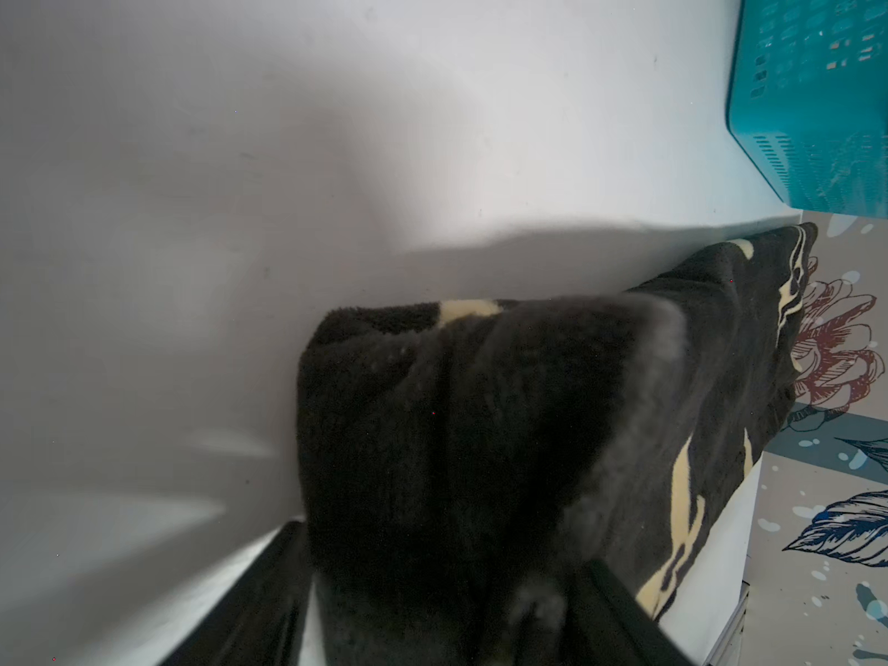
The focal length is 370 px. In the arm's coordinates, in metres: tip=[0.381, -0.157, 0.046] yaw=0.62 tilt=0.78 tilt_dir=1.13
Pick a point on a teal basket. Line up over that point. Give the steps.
Teal basket: at (844, 67)
Spot straight below the gripper: (435, 538)
Error right in the picture ≈ 0.296 m
Error up in the picture ≈ 0.182 m
Picture right, in the arm's axes = (cos(yaw), sin(yaw)) = (cos(0.62), sin(0.62)) = (0.814, 0.581)
Picture up, in the arm's axes = (-sin(yaw), cos(yaw)) = (-0.581, 0.814)
Move = error right × picture right + error up × picture up = 0.296 × (0.814, 0.581) + 0.182 × (-0.581, 0.814) = (0.135, 0.320) m
New position = tip + move = (0.381, -0.157) + (0.135, 0.320) = (0.516, 0.163) m
Distance to move = √(0.135² + 0.320²) = 0.347 m
Already lined up (within 0.02 m)? 0.347 ≥ 0.02, so no
